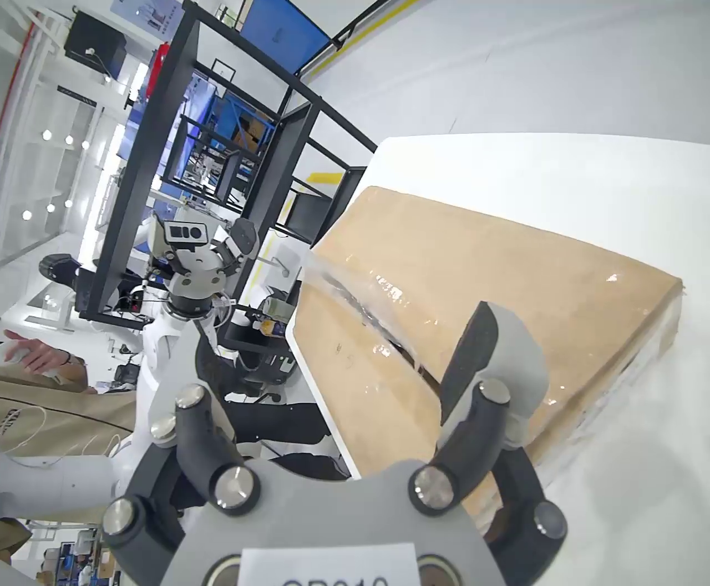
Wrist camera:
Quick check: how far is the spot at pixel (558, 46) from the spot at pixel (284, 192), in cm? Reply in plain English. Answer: Going straight from the spot at pixel (558, 46) to the spot at pixel (284, 192) covers 130.9 cm.
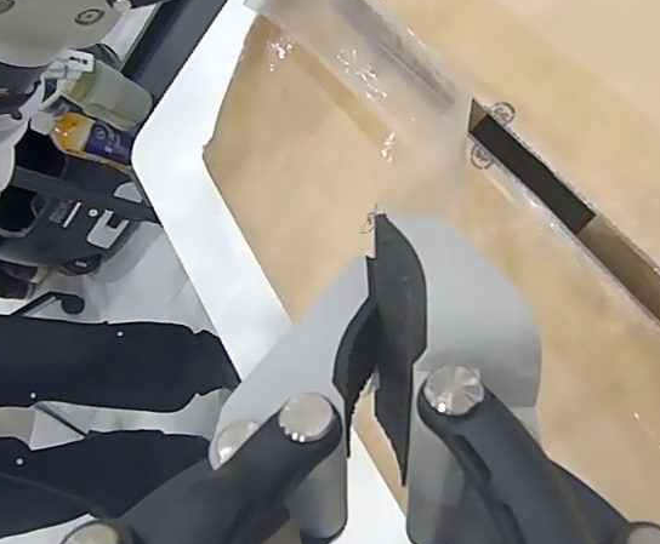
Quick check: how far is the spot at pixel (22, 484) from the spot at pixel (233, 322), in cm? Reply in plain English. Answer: Going straight from the spot at pixel (22, 484) to the spot at pixel (233, 322) covers 44.3 cm.
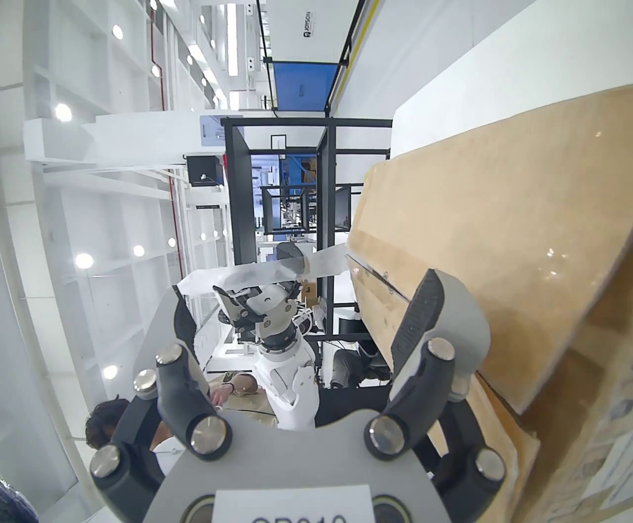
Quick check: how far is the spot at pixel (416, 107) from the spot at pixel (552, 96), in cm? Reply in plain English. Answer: Going straight from the spot at pixel (416, 107) to the spot at pixel (552, 96) covers 32.4 cm.
